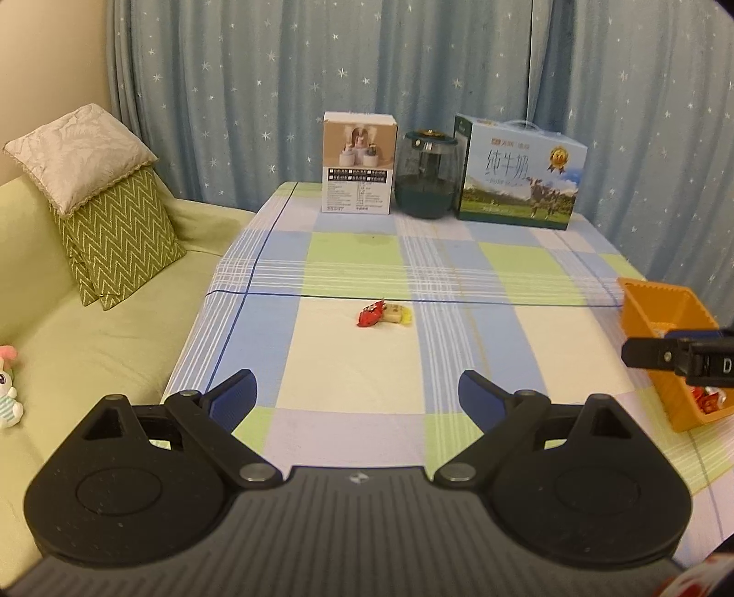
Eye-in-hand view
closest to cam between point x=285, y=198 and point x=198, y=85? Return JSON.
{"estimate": "point x=285, y=198"}
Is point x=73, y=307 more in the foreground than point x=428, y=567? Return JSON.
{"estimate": false}
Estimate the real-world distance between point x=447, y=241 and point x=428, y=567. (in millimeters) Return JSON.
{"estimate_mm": 585}
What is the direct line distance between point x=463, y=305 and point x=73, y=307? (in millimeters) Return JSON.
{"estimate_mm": 1155}
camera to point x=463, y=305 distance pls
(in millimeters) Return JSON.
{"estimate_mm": 451}
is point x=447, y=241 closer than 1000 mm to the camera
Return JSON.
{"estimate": true}
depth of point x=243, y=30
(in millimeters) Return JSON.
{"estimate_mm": 809}
